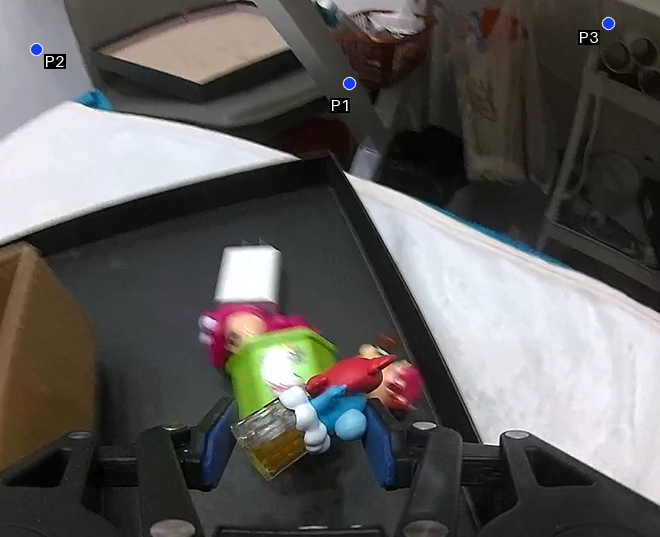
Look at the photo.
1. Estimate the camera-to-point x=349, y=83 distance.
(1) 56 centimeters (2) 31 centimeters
1
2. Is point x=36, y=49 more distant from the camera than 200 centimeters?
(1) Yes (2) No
2
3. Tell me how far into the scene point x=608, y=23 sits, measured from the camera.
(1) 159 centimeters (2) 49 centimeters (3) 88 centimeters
2
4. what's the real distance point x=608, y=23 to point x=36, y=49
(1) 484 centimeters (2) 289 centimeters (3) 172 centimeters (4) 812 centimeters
3
